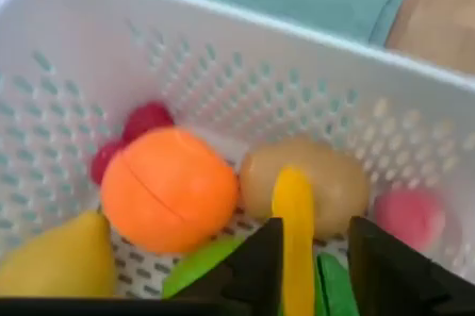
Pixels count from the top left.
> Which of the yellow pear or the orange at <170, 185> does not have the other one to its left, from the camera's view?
the yellow pear
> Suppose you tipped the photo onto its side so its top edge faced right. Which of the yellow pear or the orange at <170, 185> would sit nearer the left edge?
the yellow pear
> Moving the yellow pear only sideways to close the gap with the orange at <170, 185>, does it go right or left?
right
